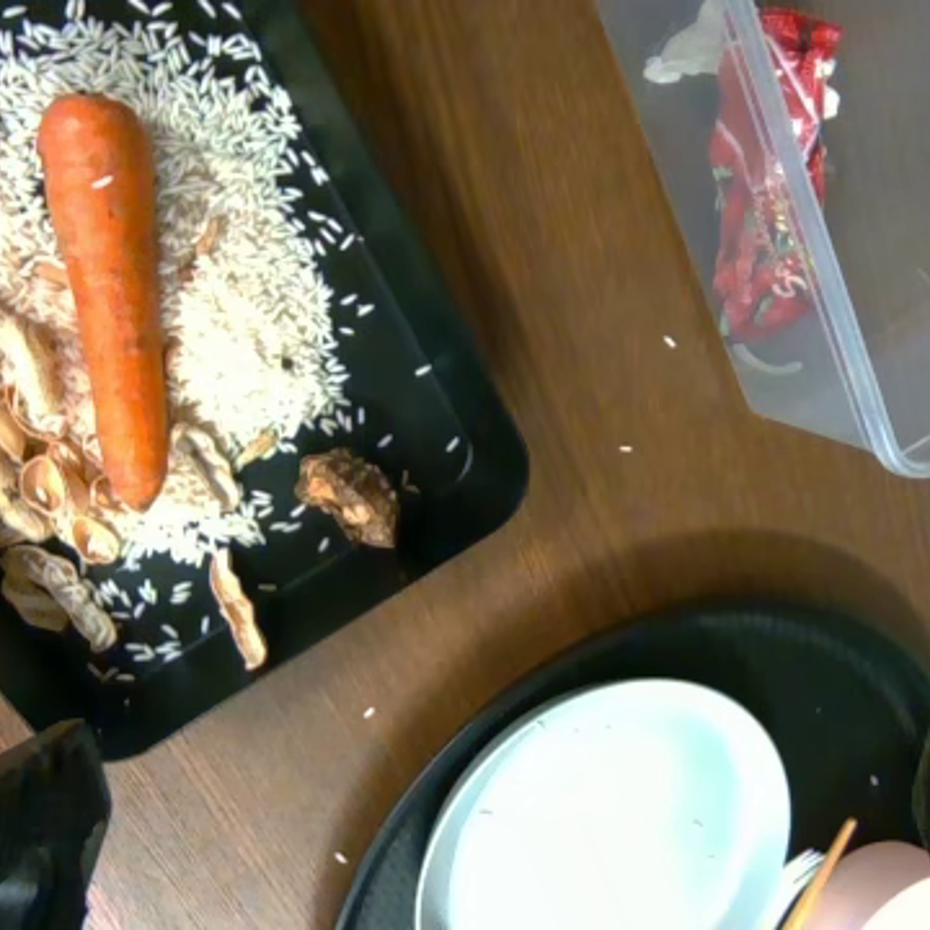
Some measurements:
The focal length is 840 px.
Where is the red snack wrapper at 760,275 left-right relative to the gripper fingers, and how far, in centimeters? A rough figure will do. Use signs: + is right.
9

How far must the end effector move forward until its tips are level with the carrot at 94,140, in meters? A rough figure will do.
0.20

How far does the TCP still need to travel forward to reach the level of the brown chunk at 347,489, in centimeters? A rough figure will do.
20

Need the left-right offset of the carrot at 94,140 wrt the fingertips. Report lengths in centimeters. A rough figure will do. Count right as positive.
-13

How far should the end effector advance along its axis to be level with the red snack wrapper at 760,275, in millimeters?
240

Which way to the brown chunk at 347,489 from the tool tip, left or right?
left

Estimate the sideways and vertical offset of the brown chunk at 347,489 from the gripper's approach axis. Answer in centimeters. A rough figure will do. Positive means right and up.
-6, -7

